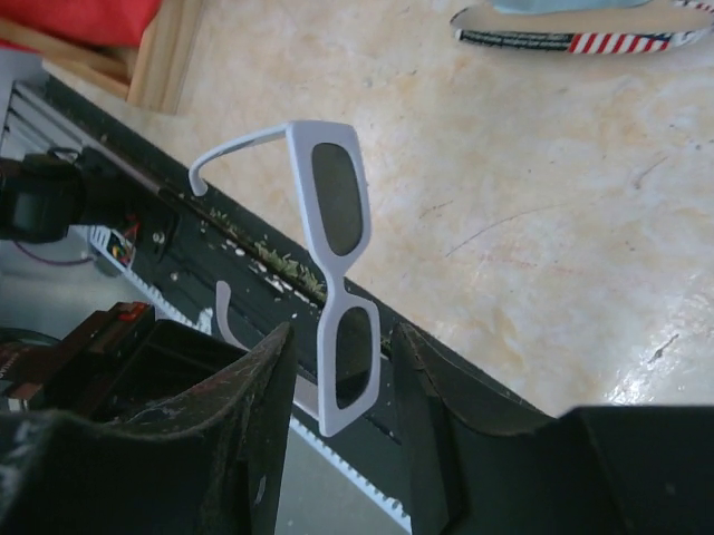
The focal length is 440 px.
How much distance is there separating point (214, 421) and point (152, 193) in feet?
1.71

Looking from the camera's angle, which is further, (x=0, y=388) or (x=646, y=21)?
(x=646, y=21)

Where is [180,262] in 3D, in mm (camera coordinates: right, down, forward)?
(-207, -10, 511)

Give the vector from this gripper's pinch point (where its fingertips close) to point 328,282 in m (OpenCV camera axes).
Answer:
(-0.009, -0.015, 0.043)

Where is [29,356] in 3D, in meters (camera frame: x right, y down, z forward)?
(-0.138, 0.036, 0.182)

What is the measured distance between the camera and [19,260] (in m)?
0.69

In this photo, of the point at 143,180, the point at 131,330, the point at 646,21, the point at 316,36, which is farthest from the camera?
the point at 143,180

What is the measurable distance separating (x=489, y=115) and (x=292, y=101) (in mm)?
192

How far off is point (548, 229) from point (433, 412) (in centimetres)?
29.0

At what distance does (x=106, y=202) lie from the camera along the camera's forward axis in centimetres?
50.8

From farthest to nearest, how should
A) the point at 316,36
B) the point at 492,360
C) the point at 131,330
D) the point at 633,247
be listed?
the point at 316,36 → the point at 492,360 → the point at 633,247 → the point at 131,330

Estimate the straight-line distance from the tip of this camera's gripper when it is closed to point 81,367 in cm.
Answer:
11.9

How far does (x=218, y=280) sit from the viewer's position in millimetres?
488

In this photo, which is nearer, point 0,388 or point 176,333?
point 0,388

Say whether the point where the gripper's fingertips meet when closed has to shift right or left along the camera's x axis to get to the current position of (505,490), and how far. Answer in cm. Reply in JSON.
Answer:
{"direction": "right", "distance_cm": 2.2}

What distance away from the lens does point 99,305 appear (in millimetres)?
598

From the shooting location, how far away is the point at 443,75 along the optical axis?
14.11 inches

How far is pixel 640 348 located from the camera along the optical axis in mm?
308

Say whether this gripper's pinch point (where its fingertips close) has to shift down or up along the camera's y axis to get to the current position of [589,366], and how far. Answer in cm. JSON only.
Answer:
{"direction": "down", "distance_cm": 5.1}

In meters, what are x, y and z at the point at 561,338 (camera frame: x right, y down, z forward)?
(0.157, 0.051, 0.332)

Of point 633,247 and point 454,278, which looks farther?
point 454,278

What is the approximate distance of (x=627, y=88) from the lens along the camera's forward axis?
300 millimetres

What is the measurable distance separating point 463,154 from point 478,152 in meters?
0.01

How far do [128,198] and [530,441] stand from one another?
0.58 m

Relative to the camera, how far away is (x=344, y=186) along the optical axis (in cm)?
19.8

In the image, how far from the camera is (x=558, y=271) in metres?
0.33
